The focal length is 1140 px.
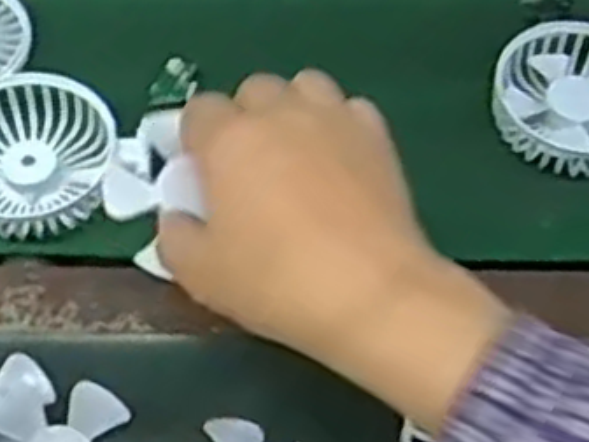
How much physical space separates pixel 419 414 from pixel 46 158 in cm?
31.1

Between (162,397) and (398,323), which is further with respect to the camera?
(162,397)

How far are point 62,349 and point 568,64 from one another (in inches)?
12.45

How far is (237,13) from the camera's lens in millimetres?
681

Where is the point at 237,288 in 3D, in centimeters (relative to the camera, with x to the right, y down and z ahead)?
(-1.9, 2.2, 37.8)

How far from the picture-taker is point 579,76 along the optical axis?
63.1 cm

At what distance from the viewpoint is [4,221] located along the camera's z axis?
0.577 meters

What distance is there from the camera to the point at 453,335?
34.6cm

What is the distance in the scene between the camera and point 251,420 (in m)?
0.519

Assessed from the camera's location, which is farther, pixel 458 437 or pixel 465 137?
pixel 465 137

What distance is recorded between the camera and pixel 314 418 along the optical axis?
516 millimetres

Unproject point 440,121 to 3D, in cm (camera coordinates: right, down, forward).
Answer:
(8.1, -5.5, 63.0)

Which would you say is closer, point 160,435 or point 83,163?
point 160,435

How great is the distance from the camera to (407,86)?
2.108 feet

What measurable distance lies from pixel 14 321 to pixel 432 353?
0.885ft

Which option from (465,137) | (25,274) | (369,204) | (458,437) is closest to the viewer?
(458,437)

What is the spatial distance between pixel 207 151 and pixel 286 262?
0.062 meters

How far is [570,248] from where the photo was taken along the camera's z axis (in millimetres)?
602

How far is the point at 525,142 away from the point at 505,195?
30 mm

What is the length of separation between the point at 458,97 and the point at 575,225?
9.6 centimetres

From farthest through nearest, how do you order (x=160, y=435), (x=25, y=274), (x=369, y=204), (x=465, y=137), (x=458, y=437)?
(x=465, y=137) > (x=25, y=274) > (x=160, y=435) > (x=369, y=204) > (x=458, y=437)

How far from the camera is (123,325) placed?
54.8 centimetres

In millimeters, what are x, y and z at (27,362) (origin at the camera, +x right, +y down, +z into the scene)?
(-123, 65, 522)
